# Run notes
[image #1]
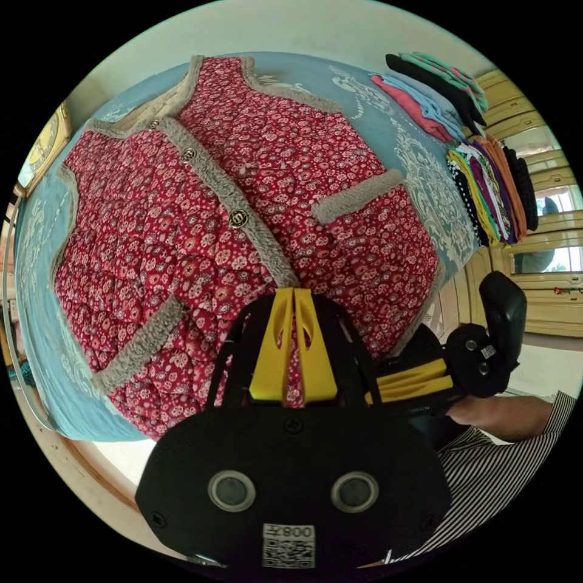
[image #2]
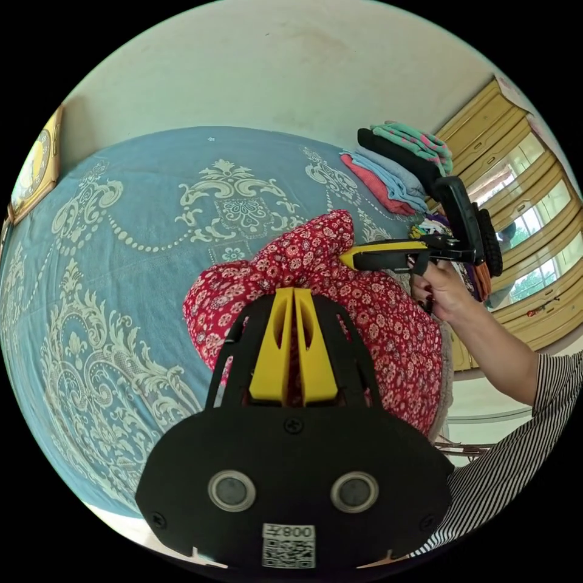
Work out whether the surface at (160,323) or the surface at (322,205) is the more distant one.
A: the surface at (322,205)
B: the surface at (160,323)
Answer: A: the surface at (322,205)
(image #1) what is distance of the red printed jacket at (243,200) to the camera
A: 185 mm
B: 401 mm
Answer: A: 185 mm
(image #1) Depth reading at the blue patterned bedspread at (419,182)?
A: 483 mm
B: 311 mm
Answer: B: 311 mm
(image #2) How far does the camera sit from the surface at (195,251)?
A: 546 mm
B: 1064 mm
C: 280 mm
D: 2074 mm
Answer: C: 280 mm
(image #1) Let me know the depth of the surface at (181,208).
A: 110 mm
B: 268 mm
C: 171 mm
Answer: C: 171 mm
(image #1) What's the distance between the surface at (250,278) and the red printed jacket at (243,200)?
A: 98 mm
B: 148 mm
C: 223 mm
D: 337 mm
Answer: A: 98 mm
